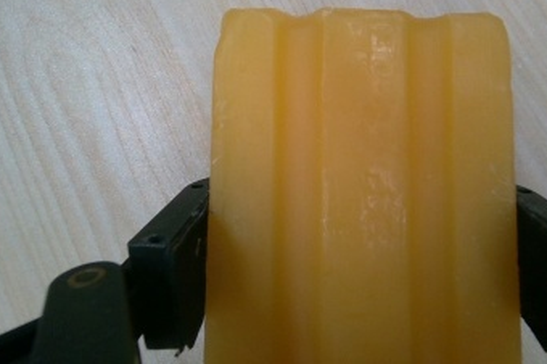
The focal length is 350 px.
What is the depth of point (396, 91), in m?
0.078
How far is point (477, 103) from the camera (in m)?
0.079
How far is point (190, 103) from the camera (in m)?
0.113
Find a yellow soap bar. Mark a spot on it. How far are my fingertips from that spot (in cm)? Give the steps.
Where the fingertips would meet: pixel (347, 190), depth ≈ 11.2 cm
Yellow soap bar: pixel (361, 261), depth ≈ 7.4 cm
Ahead = object depth - fingertip depth = 7.4 - 11.2 = -3.8 cm
Right of the fingertips ≈ 0.0 cm
Down from the fingertips ≈ 1.3 cm
Straight-line distance = √(ahead² + right² + down²) = √((-3.8)² + 0.0² + 1.3²) = 4.0 cm
